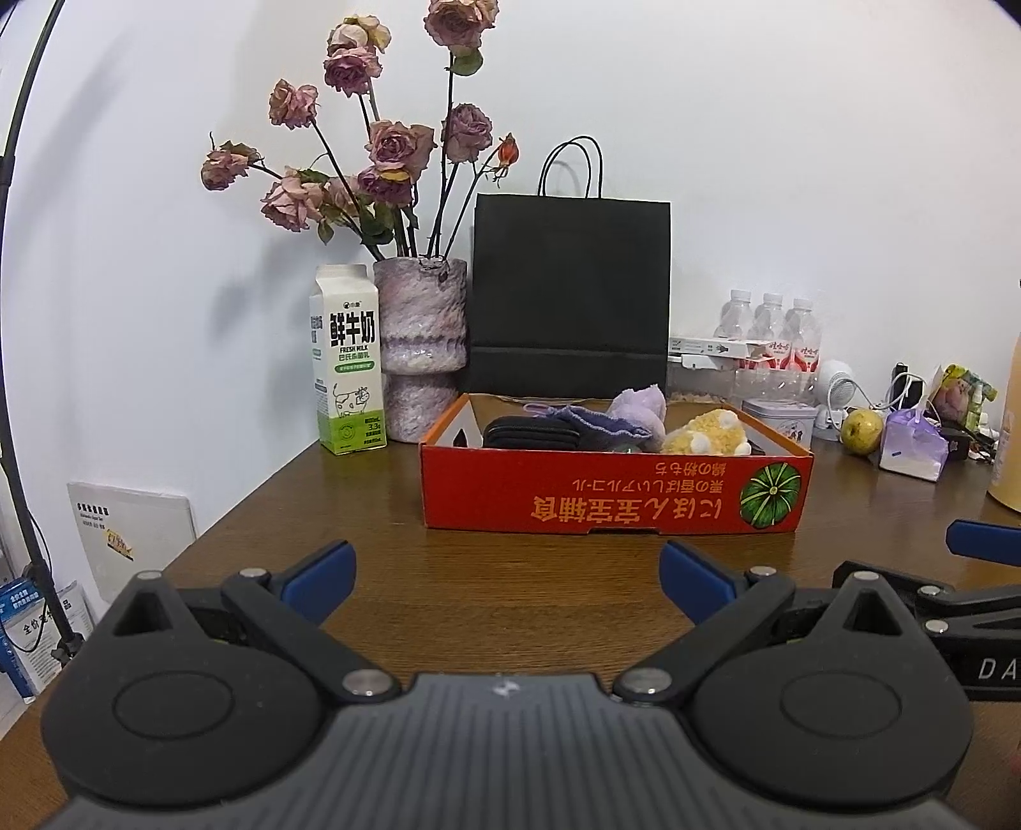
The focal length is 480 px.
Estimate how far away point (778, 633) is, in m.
0.081
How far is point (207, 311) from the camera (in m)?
0.680
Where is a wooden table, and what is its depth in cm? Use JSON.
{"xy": [383, 574], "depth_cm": 30.7}
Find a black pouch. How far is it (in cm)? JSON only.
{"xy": [526, 431], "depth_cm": 35.2}
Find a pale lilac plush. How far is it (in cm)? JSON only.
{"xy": [639, 405], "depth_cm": 39.7}
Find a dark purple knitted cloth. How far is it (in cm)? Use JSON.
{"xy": [603, 424], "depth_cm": 36.5}
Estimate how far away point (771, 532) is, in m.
0.355
